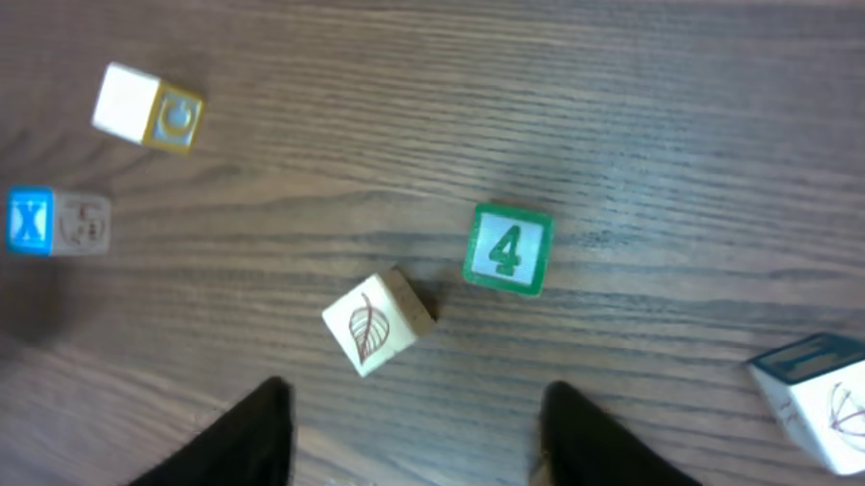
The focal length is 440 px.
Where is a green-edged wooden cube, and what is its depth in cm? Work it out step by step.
Location: (511, 231)
Edges: (500, 290), (517, 208)
Span in pixels = √((517 − 500)² + (290 − 208)²) = 84 px
Actual span ≈ 3.0 cm
Distance = focal length × actual span / span in pixels = 440 × 3.0 / 84 = 15.7 cm
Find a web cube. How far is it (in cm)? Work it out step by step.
Location: (58, 220)
Edges: (58, 191), (58, 255)
Span in pixels = 255 − 191 = 64 px
Actual span ≈ 3.2 cm
Distance = focal length × actual span / span in pixels = 440 × 3.2 / 64 = 22.0 cm
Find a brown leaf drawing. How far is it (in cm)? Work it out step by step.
Location: (368, 321)
Edges: (350, 331), (387, 320)
Span in pixels = √((387 − 350)² + (331 − 320)²) = 39 px
Actual span ≈ 1.5 cm
Distance = focal length × actual span / span in pixels = 440 × 1.5 / 39 = 16.9 cm
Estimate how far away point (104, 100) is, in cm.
20.3
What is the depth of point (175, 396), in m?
0.230
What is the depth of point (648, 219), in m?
0.175
